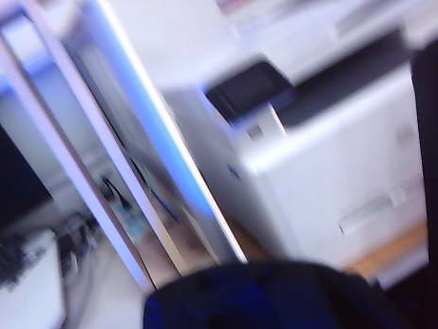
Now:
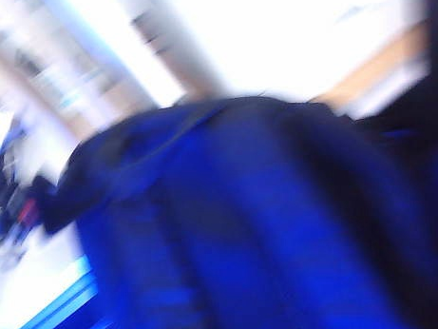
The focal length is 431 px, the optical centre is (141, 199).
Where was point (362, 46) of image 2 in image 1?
[384, 231]
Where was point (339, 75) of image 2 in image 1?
[366, 251]
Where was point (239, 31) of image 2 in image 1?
[292, 208]
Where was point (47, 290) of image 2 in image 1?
out of view
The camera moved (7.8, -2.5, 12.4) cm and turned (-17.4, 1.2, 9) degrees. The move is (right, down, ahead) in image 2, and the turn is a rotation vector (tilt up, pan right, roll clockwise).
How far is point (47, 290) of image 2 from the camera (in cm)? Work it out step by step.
Same point in image 1: out of view, so can't triangulate
Estimated depth ≈ 54.6 cm
